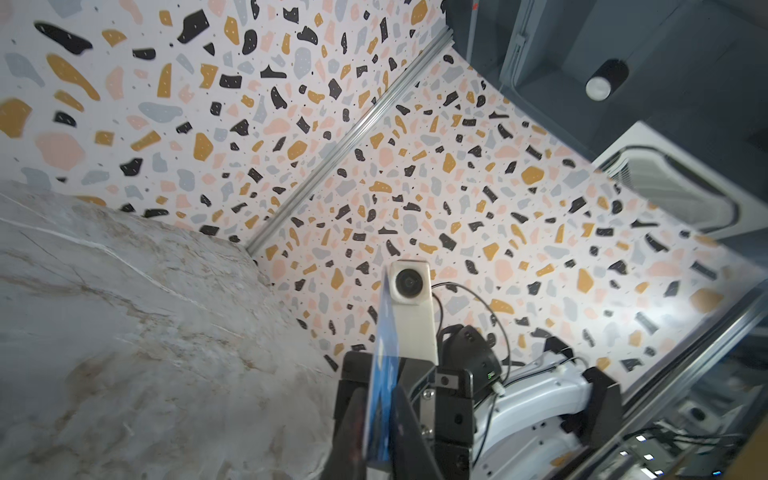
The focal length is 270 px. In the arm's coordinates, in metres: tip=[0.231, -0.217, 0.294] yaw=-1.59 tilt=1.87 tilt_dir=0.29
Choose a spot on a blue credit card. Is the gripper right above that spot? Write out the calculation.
Blue credit card: at (385, 362)
Where the gripper would land: (376, 409)
Offset right in the picture ≈ -0.010 m (measured parallel to the ground, though from here the point appears right of the landing spot)
Offset up in the picture ≈ -0.003 m
Picture right, in the arm's axes = (cos(yaw), sin(yaw)) = (cos(-1.59), sin(-1.59)) = (-0.019, -1.000)
Picture up, in the arm's axes = (-sin(yaw), cos(yaw)) = (1.000, -0.019)
Move = offset right × picture right + offset up × picture up = -0.010 × (-0.019, -1.000) + (-0.003) × (1.000, -0.019) = (-0.003, 0.010) m
Target = tip + move = (0.231, -0.217) + (-0.003, 0.010) = (0.228, -0.207) m
Distance to move = √((-0.003)² + 0.010²) = 0.010 m
Lined up (within 0.02 m)? 0.010 < 0.02, so yes
